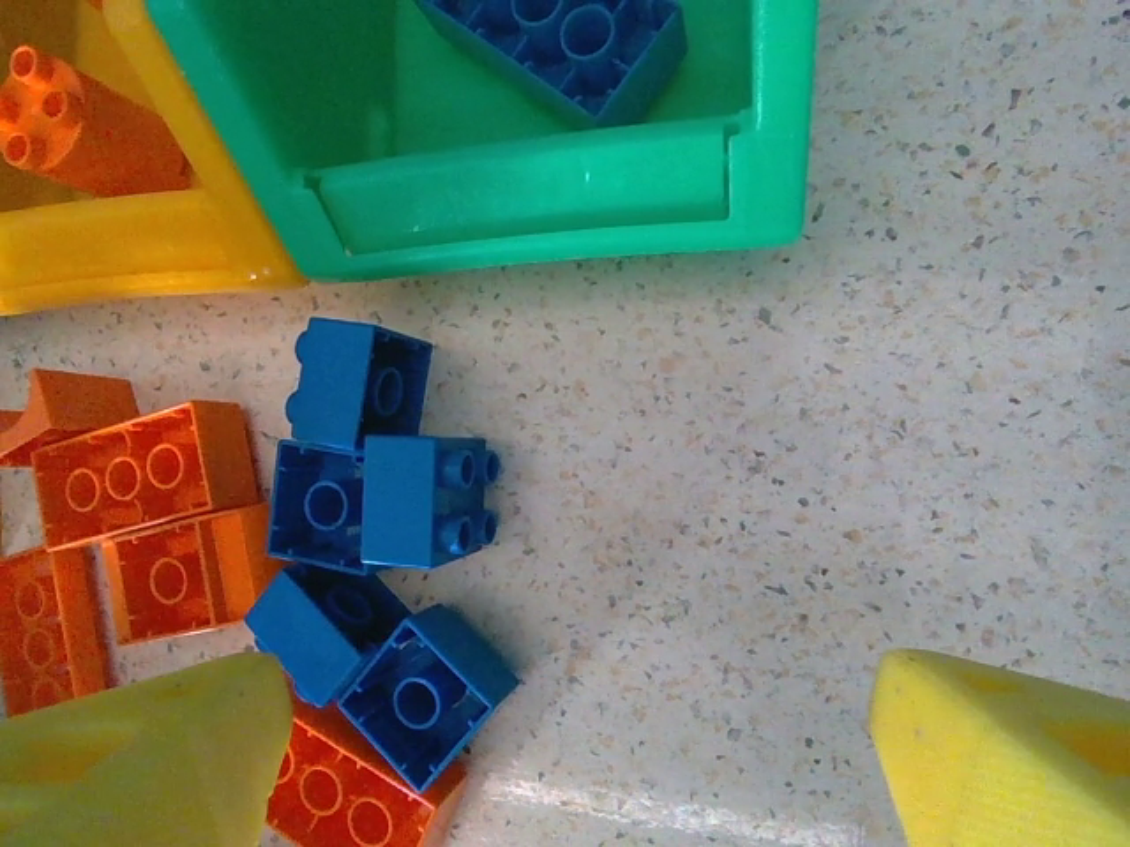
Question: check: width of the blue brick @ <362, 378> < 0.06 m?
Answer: Yes

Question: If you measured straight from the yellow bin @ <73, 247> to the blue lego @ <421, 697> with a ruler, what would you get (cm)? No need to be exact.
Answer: 15 cm

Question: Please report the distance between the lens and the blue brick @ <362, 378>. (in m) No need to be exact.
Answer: 0.17 m

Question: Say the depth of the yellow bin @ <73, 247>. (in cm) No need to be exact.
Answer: 18 cm

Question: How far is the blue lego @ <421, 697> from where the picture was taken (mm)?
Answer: 179 mm

